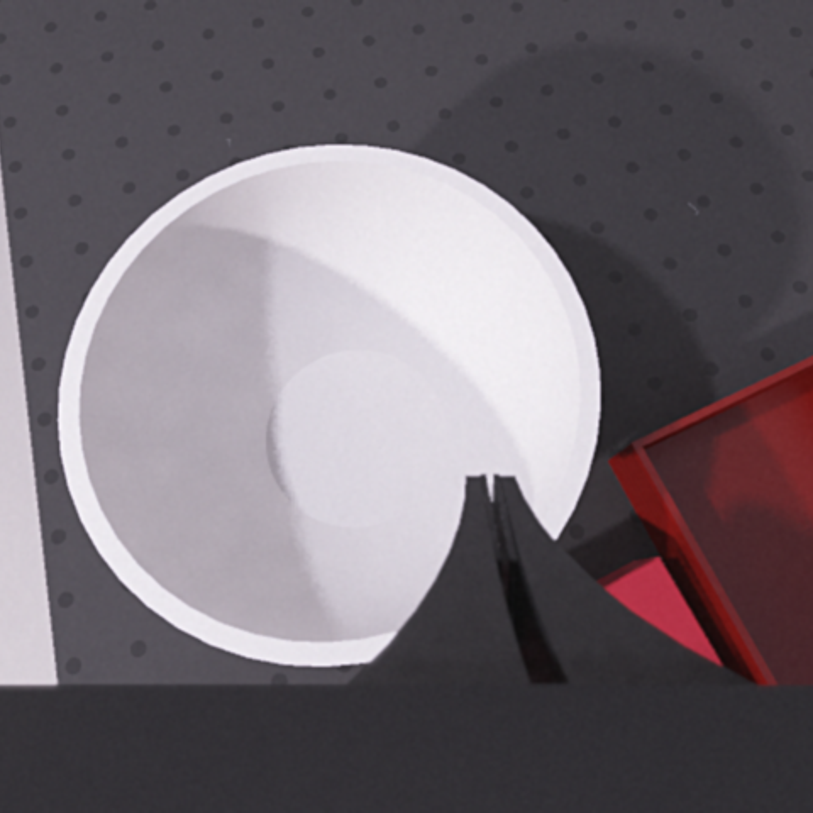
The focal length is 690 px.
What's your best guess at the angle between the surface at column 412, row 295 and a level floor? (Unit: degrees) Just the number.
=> 49
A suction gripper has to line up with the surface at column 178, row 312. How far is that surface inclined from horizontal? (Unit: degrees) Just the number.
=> 72
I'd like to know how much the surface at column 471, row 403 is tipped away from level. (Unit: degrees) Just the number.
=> 40
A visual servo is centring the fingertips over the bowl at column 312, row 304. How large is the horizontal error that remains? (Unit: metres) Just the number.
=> 0.050
